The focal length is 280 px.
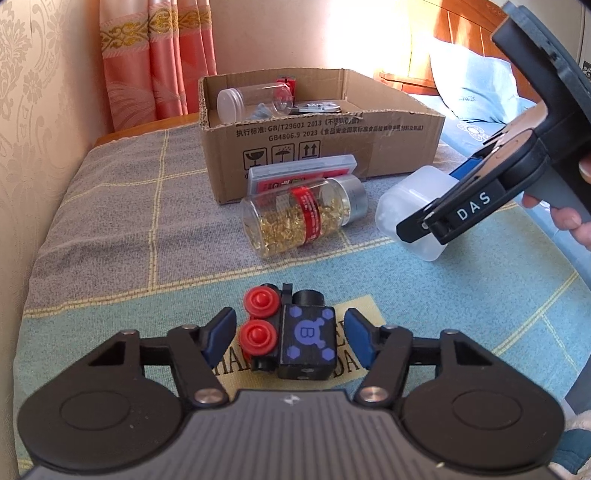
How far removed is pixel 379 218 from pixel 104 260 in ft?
0.764

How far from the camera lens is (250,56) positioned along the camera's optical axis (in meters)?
0.902

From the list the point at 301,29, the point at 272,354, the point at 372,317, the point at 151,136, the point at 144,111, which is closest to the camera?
the point at 272,354

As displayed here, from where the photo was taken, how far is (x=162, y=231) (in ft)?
0.695

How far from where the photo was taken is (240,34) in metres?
0.828

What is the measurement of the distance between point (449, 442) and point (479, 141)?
3.166 ft

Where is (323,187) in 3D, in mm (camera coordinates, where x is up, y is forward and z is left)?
(38, 200, -20)

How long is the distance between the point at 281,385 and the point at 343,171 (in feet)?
0.542

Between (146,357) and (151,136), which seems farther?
(151,136)

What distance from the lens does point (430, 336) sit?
16.3cm

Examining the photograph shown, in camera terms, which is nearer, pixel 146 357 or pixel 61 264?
pixel 146 357

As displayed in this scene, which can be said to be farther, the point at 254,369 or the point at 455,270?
the point at 455,270

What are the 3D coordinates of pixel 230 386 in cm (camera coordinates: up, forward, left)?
(-8.2, 13.8, 3.6)

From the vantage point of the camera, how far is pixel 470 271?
20.4 centimetres

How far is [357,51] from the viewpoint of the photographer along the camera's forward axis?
3.294 ft

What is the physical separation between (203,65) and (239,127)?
0.563 metres

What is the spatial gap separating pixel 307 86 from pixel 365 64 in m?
0.881

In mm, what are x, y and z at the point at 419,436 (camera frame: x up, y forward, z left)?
(-40, 42, -25)

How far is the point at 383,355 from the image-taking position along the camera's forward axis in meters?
0.078

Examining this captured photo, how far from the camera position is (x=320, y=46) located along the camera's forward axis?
958 mm

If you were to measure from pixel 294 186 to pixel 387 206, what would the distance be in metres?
0.077

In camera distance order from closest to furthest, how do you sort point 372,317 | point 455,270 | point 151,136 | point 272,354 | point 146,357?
point 146,357
point 272,354
point 372,317
point 455,270
point 151,136

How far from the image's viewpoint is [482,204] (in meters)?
0.117
